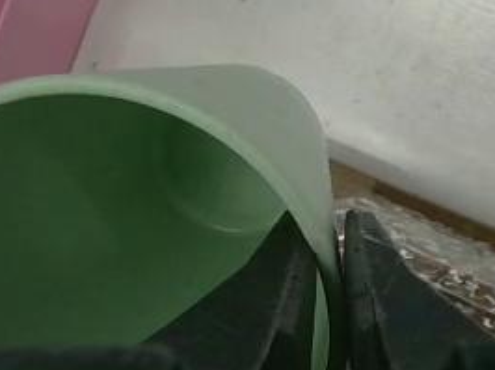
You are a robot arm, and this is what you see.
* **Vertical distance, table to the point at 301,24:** 0 millimeters
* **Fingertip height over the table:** 237 millimeters
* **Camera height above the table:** 381 millimeters
